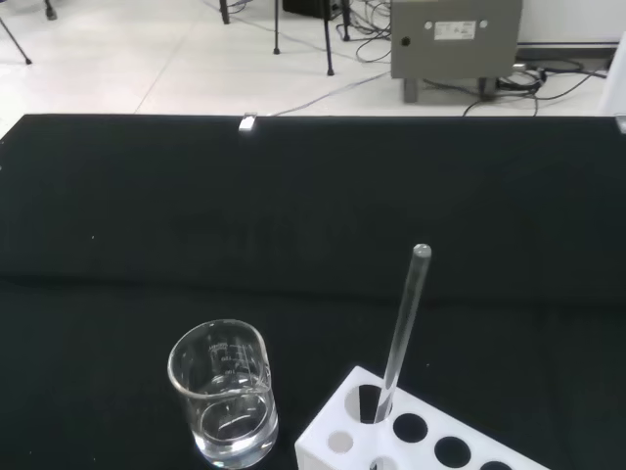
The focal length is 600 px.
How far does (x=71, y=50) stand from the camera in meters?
2.89

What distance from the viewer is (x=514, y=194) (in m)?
0.68

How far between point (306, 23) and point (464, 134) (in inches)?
92.64

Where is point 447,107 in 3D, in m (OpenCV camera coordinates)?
(0.510, -0.500, 2.323)

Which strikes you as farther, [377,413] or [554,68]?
[554,68]

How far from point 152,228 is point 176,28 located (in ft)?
8.48

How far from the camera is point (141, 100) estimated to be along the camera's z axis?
2.46 meters

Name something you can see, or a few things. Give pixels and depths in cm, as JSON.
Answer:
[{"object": "rod", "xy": [402, 332], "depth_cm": 30.6}, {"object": "rack", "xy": [411, 432], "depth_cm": 37.8}]

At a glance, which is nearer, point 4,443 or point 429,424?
point 429,424

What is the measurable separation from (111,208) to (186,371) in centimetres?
34.7

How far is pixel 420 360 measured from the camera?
518 mm

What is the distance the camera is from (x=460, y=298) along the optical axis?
56.9 cm

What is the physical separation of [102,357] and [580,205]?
51.8cm

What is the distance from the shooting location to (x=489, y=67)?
7.446 feet

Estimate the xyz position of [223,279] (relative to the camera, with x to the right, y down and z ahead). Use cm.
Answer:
(-9.4, 4.4, 60.8)

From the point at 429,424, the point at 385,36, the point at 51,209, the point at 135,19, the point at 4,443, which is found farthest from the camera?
the point at 135,19

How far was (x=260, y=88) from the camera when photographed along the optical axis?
248.3 cm

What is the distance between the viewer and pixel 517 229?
63.8cm
